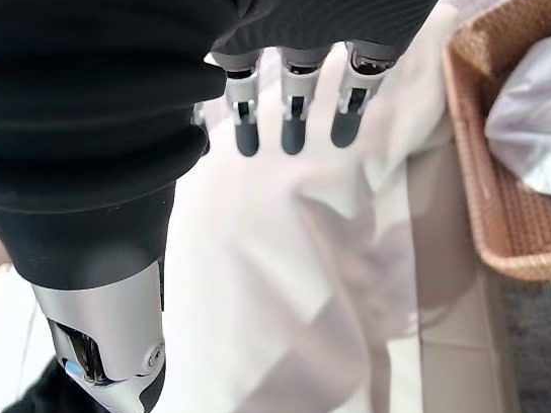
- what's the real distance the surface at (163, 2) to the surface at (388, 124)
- Roughly 15.0 inches
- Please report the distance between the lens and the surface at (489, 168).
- Roughly 15.5 inches
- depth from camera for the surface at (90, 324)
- Roughly 2.9 inches
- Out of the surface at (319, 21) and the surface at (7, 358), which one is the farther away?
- The surface at (7, 358)
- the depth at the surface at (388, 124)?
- Roughly 15.6 inches
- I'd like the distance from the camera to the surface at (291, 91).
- Roughly 5.7 inches
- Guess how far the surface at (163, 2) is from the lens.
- Roughly 2.0 inches
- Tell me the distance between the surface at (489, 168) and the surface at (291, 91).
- Roughly 13.5 inches
